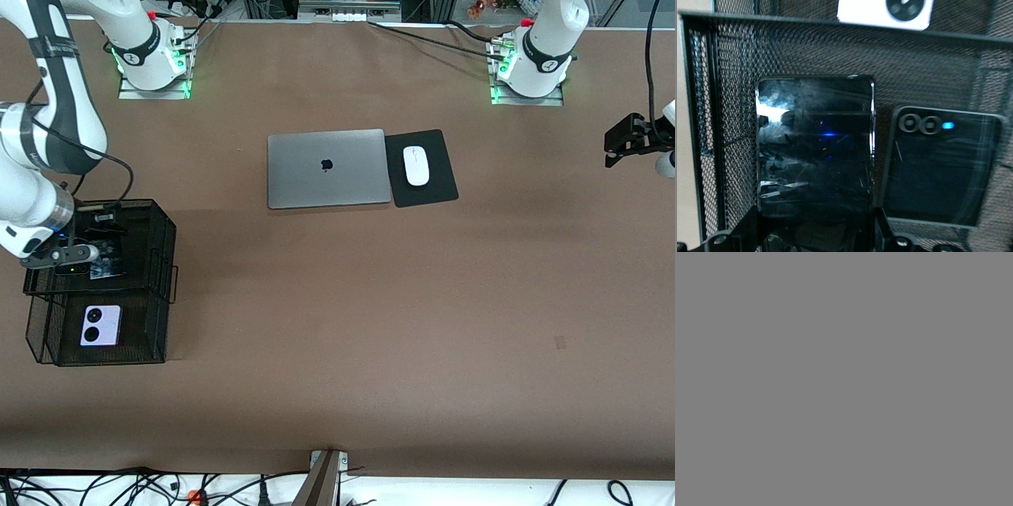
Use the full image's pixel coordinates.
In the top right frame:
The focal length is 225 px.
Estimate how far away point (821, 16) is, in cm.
25.7
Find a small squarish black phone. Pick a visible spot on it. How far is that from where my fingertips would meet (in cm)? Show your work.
Where the fingertips would meet: at (819, 215), depth ≈ 16.4 cm
Small squarish black phone: at (940, 165), depth ≈ 14.9 cm
Ahead = object depth - fingertip depth = 14.9 - 16.4 = -1.5 cm
Right of the fingertips ≈ 8.2 cm
Down from the fingertips ≈ -3.9 cm
Distance = √(ahead² + right² + down²) = √((-1.5)² + 8.2² + (-3.9)²) = 9.2 cm
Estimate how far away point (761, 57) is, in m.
0.23
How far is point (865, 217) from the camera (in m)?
0.14
